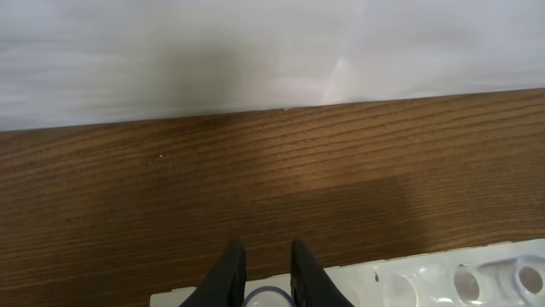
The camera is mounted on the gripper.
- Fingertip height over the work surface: 4.6 in
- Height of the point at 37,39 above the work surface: 3.6 in
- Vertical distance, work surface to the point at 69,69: 2.6 in
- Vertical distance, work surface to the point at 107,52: 3.1 in
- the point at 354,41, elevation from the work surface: 2.9 in
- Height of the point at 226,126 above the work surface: 0.0 in
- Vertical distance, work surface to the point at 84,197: 0.0 in
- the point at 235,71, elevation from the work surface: 2.1 in
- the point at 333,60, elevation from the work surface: 2.3 in
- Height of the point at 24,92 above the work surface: 1.8 in
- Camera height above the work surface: 8.6 in
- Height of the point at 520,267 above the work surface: 3.7 in
